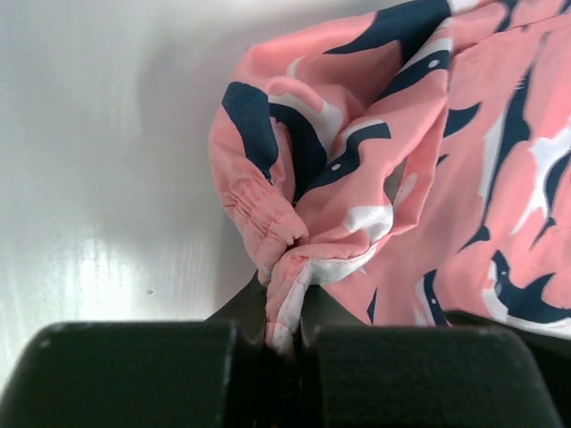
What's the camera depth reading for the point at (x=484, y=78)? Tell me briefly. -> The depth is 18.4 centimetres.
What distance is the point at (x=323, y=57) from the camera at? Tell me briefly. -> Estimated at 14.6 centimetres.
Depth reading at the point at (x=384, y=256)? Tell me briefly. -> The point at (x=384, y=256) sits about 20.6 centimetres away.
Of the point at (x=235, y=123) and the point at (x=78, y=343), which lies nearer to the camera? Tell me briefly. -> Pretty sure it's the point at (x=78, y=343).
From this vantage point, how far off is the point at (x=121, y=68)? Tell me briefly. -> 12.1 centimetres, roughly.
Are the camera and the point at (x=138, y=82) separated by more than 5 centimetres? -> Yep.
